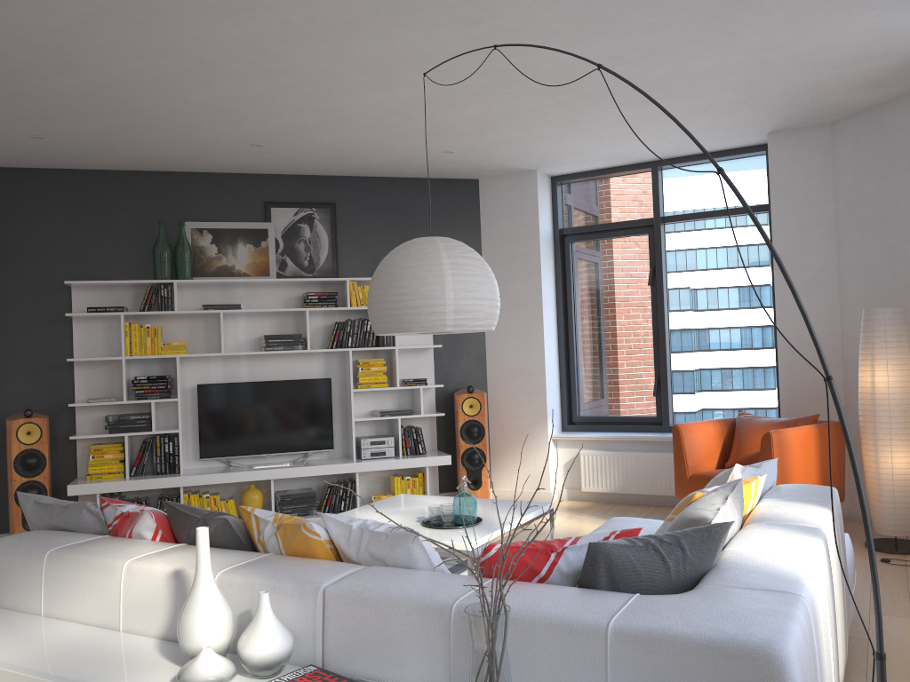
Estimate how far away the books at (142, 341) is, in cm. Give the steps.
Endpoints: (142, 324), (142, 355)
Physical span ≈ 25.1 cm
Span in the image = 355 − 324 = 31 px
Focal length ≈ 790 px
Depth = focal length × physical span ÷ span in the image = 790 × 25.1 ÷ 31 = 639.6 cm
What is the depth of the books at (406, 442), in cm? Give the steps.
Endpoints: (405, 426), (407, 455)
Physical span ≈ 25.7 cm
Span in the image = √((407 − 405)² + (455 − 426)²) = 29 px
Depth = focal length × physical span ÷ span in the image = 790 × 25.7 ÷ 29 = 700.1 cm
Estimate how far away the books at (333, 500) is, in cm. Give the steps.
Endpoints: (333, 485), (331, 513)
Physical span ≈ 23.2 cm
Span in the image = √((333 − 331)² + (513 − 485)²) = 28 px
Depth = focal length × physical span ÷ span in the image = 790 × 23.2 ÷ 28 = 654.6 cm
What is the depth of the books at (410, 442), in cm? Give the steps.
Endpoints: (408, 425), (411, 454)
Physical span ≈ 26.0 cm
Span in the image = √((411 − 408)² + (454 − 425)²) = 29 px
Depth = focal length × physical span ÷ span in the image = 790 × 26.0 ÷ 29 = 708.3 cm
